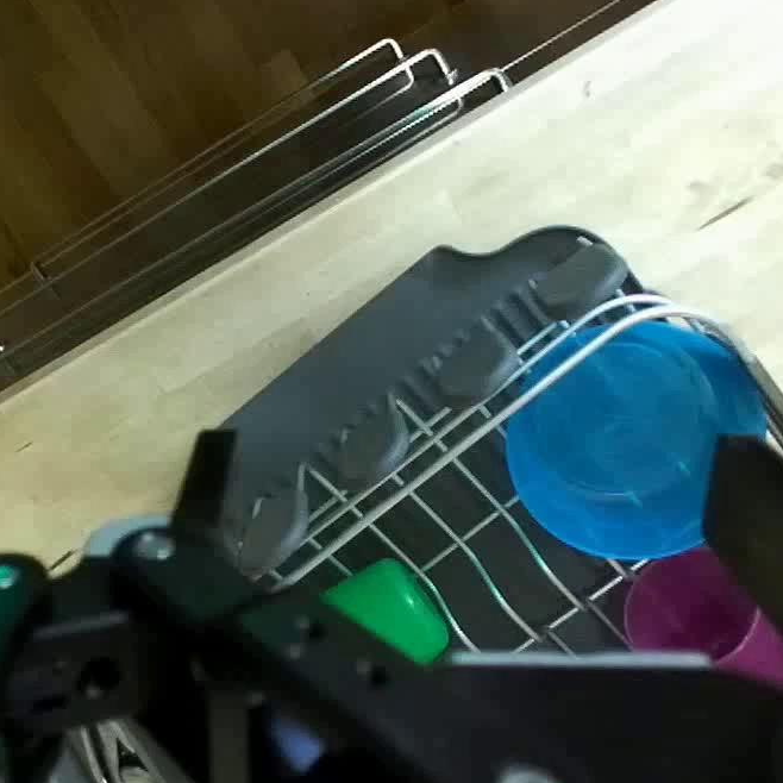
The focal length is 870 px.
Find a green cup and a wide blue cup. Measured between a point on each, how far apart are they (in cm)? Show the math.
Green cup: at (388, 607), depth ~ 46.0 cm
Wide blue cup: at (614, 432), depth ~ 47.2 cm
Offset in the image plane ~ 15.3 cm
Depth offset = 47.2 - 46.0 = 1.2 cm
Straight-line distance = sqrt(offset in the image plane**2 + depth offset**2) = sqrt(15.3**2 + 1.2**2) = 15.3 cm
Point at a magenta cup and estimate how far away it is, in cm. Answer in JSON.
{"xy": [699, 611], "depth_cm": 53.3}
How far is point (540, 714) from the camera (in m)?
0.088
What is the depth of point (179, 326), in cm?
49.5
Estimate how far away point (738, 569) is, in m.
0.149
